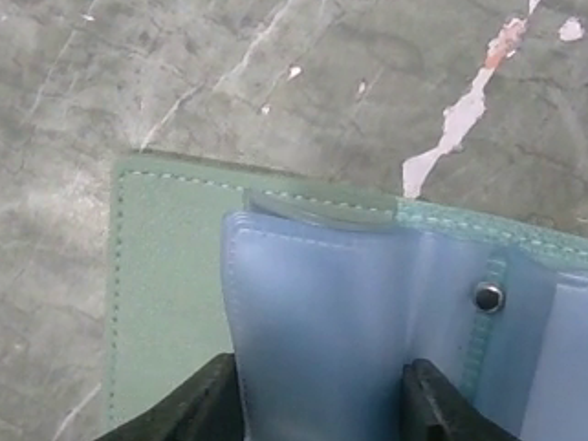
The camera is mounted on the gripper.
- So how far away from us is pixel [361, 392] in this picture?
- 14.3 centimetres
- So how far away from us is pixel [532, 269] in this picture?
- 14.2 centimetres
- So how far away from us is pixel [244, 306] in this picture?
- 14.2 centimetres
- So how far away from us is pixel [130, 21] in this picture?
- 14.7 centimetres
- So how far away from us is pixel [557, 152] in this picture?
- 13.8 centimetres
